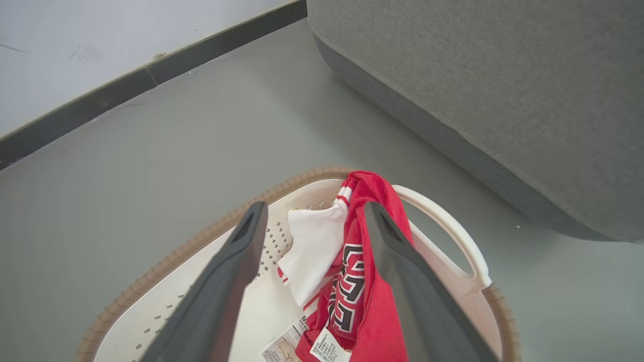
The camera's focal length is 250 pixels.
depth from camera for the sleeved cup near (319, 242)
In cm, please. sleeved cup not visible
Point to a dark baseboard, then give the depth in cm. (151, 75), 53.8 centimetres
